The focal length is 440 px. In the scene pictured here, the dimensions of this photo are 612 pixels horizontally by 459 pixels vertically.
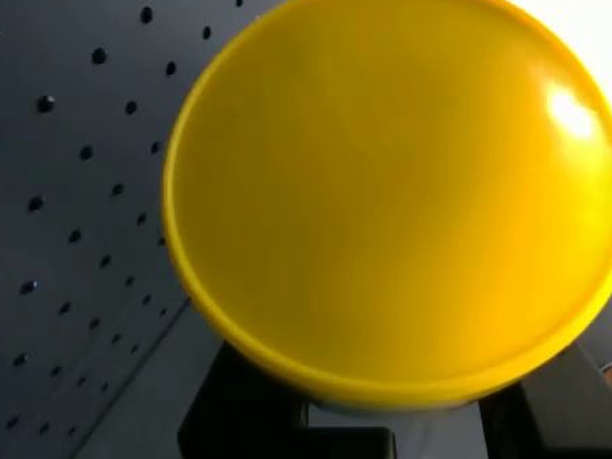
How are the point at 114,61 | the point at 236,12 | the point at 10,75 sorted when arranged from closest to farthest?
the point at 10,75, the point at 114,61, the point at 236,12

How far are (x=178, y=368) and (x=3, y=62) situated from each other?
19.0 cm

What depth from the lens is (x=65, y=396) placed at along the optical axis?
254mm

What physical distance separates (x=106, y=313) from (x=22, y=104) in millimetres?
124

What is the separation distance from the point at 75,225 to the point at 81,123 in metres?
0.05

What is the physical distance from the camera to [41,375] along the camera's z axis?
23.3cm

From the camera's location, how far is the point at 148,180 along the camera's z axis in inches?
9.47

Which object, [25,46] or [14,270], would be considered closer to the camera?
[25,46]

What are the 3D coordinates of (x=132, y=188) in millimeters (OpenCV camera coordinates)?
(-88, -20, 234)

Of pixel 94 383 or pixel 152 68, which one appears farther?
pixel 94 383

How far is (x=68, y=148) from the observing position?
0.639ft

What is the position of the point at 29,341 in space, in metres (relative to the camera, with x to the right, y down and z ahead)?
(-0.129, 0.053, 0.219)

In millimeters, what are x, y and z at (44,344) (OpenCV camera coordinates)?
(-127, 56, 227)

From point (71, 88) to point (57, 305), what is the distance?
10.3 centimetres

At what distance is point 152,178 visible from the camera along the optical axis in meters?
0.24

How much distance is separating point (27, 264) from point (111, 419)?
121 millimetres

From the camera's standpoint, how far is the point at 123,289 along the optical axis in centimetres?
26.0

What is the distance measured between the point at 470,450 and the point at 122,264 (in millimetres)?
218

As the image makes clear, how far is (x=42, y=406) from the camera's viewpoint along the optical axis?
0.797ft

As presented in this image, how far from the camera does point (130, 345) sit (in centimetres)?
28.5

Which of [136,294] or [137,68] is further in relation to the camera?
[136,294]

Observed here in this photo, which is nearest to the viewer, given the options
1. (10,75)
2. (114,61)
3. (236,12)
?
(10,75)

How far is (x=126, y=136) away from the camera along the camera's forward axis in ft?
0.71
